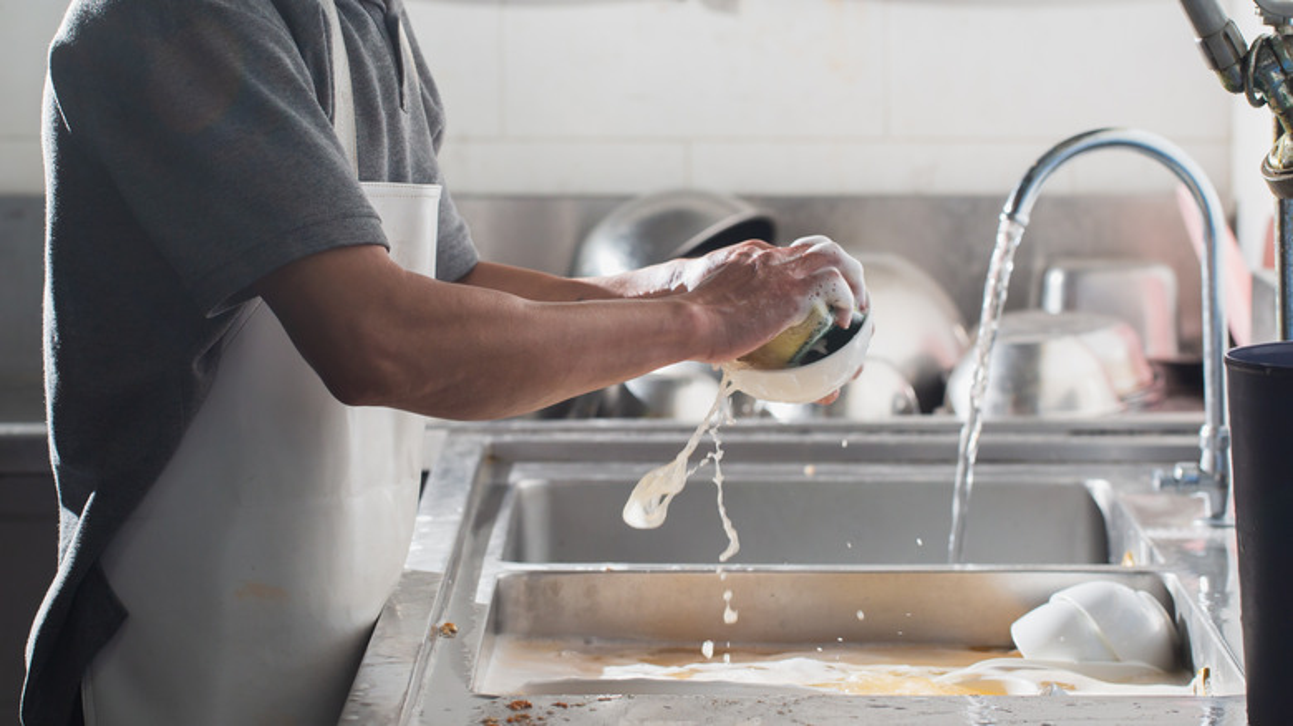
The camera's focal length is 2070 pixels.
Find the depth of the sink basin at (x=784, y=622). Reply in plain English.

Depth: 2.09 metres.

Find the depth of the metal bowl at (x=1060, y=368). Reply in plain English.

Depth: 2.69 metres.

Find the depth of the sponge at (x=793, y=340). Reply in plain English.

Depth: 1.81 metres.

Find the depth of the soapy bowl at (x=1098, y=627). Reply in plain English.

Depth: 1.95 metres.

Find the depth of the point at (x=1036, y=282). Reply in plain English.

Depth: 3.34 metres.

